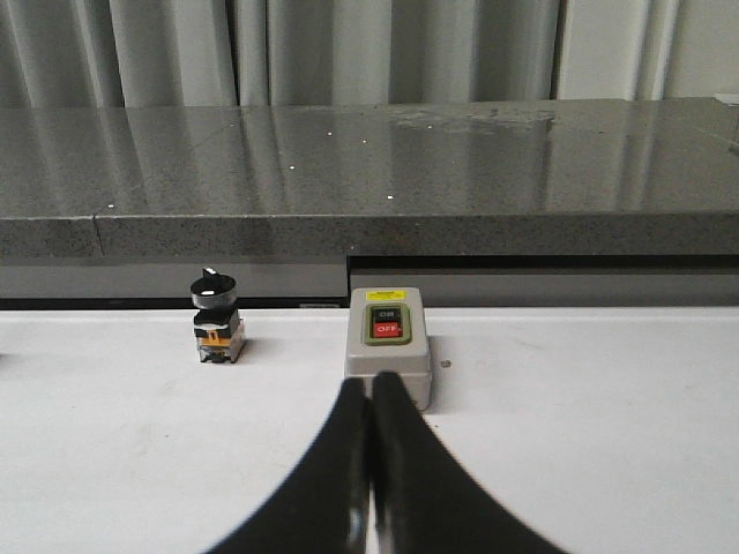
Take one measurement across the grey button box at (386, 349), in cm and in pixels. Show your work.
True size ≈ 5.7 cm
Opposite edges: (346, 349), (430, 349)
Apparent size = 430 - 346 = 84 px
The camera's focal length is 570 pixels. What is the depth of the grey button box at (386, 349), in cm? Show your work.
Depth = focal length * true size / apparent size = 570 * 5.7 / 84 = 38.7 cm
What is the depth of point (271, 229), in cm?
50.5
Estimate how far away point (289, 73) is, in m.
1.073
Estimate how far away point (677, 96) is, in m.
1.039
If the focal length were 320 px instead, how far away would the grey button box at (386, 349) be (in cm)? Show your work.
Depth = focal length * true size / apparent size = 320 * 5.7 / 84 = 21.7 cm
